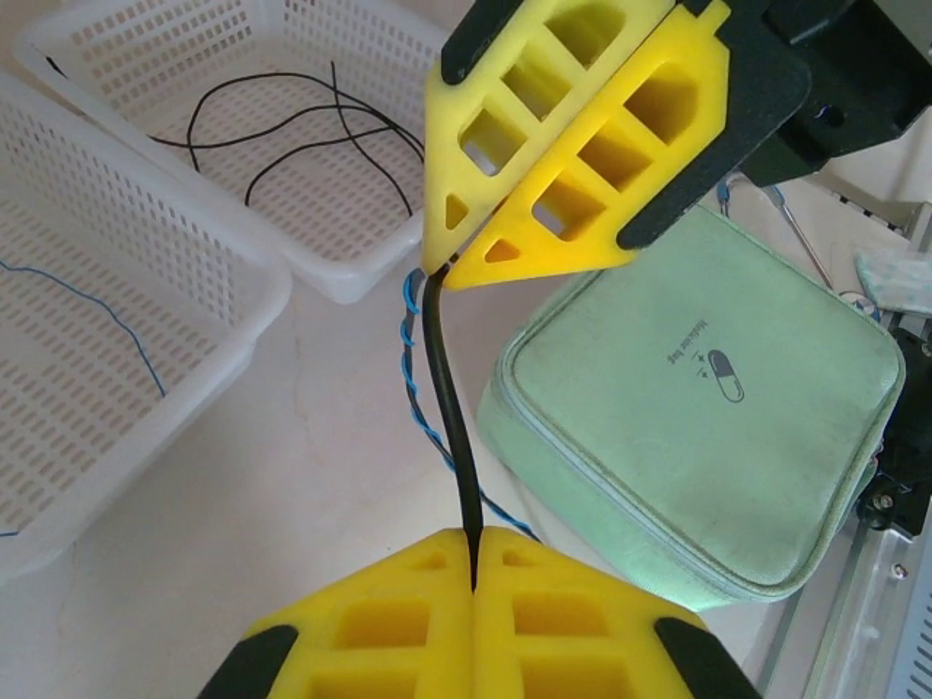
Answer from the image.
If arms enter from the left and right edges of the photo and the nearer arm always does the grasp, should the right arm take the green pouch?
yes

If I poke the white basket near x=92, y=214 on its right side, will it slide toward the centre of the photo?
no

